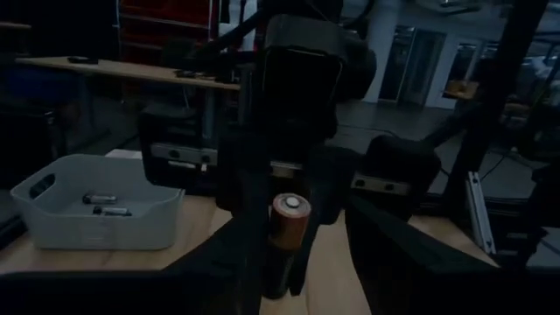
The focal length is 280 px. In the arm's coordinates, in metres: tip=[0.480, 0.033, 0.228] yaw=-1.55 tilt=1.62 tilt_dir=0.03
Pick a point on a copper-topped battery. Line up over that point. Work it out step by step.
Copper-topped battery: pixel (290, 211)
Going straight down, the gripper lands at: (298, 260)
Gap right in the picture ≈ -0.008 m
Gap up in the picture ≈ -0.012 m, after correcting for the viewing angle (in raw pixels, the point is above the landing spot)
Picture right, in the arm's axes = (cos(yaw), sin(yaw)) = (cos(-1.55), sin(-1.55)) = (0.021, -1.000)
Picture up, in the arm's axes = (-sin(yaw), cos(yaw)) = (1.000, 0.021)
Move = gap right × picture right + gap up × picture up = -0.008 × (0.021, -1.000) + (-0.012) × (1.000, 0.021) = (-0.012, 0.008) m
Target = tip + move = (0.480, 0.033) + (-0.012, 0.008) = (0.468, 0.041) m
Distance to move = √((-0.012)² + 0.008²) = 0.014 m
Lined up to begin with (within 0.02 m)? 0.014 < 0.02, so yes
